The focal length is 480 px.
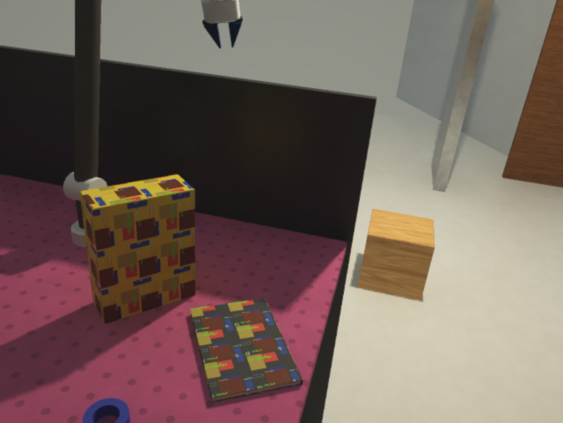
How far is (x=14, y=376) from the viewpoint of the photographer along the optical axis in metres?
0.658

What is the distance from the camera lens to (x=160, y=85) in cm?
102.5

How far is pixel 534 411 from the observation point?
163.5 centimetres

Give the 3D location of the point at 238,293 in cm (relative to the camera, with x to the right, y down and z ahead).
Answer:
(-7.6, 14.6, 86.2)

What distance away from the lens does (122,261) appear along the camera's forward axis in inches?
28.85

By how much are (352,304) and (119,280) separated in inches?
58.06

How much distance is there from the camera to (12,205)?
1.081 m

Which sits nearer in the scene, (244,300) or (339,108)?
(244,300)

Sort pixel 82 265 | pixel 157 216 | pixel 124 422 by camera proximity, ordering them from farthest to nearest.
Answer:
pixel 82 265 → pixel 157 216 → pixel 124 422

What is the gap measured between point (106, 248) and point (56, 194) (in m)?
0.528

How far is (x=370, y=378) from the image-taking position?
1708mm

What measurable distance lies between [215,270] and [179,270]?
12.4 cm

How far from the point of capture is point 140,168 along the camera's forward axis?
3.700 ft

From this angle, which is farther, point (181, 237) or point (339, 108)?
point (339, 108)

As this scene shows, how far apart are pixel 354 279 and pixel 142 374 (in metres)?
1.659

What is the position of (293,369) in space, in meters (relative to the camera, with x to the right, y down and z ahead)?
(0.017, 0.228, 0.696)

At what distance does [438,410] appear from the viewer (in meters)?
1.606
